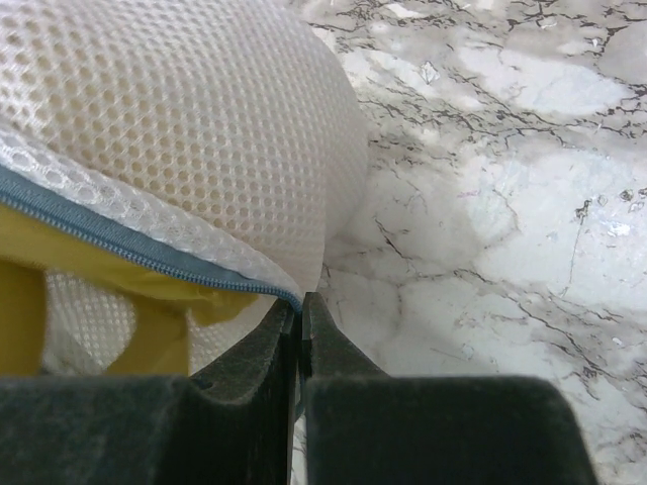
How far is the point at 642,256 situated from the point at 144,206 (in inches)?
7.73

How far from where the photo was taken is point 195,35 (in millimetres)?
125

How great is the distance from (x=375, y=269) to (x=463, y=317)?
0.166 feet

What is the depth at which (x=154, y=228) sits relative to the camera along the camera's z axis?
0.107 metres

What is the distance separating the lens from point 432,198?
0.222 metres

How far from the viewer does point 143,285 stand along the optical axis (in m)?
0.122

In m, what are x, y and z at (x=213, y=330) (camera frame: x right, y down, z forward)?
(-0.037, 0.029, 0.145)

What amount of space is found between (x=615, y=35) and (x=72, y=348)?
0.250 metres

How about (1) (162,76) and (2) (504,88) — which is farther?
(2) (504,88)

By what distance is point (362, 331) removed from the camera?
0.775 feet

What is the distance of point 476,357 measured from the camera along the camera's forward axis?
0.212 meters

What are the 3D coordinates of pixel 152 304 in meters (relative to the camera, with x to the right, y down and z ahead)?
(-0.055, 0.020, 0.140)

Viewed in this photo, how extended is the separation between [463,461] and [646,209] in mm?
202

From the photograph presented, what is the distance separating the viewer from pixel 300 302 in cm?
13.2

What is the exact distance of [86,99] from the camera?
105 millimetres

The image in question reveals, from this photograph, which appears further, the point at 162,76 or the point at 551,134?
the point at 551,134

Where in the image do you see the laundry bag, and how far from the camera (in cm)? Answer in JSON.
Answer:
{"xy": [191, 130], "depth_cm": 11.8}

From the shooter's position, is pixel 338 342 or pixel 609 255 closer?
pixel 338 342
